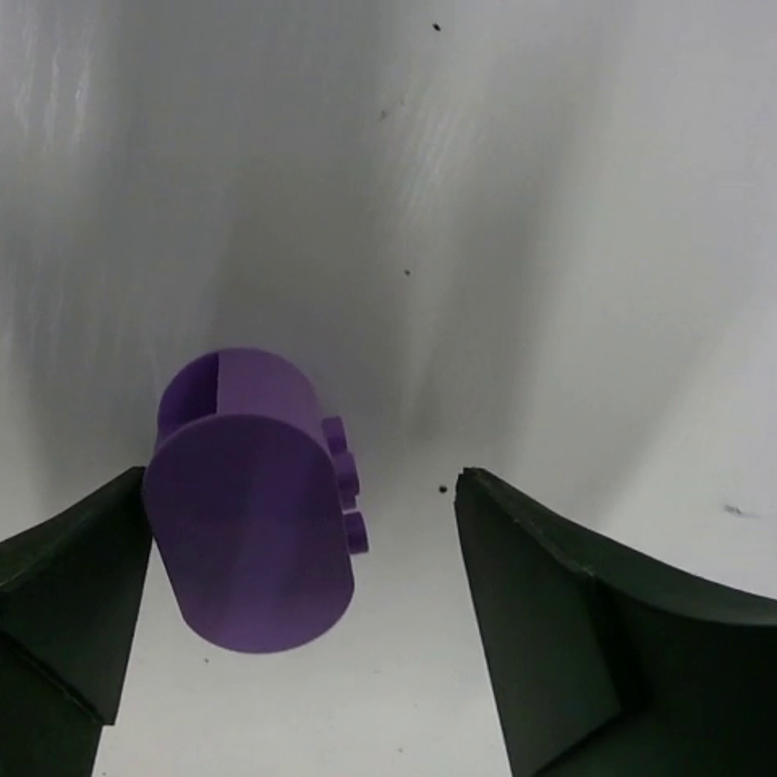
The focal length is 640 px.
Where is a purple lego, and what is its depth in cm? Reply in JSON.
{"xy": [253, 518], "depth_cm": 12.3}
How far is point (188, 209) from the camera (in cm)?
12.8
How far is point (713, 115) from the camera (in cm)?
13.0
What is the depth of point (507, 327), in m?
0.147
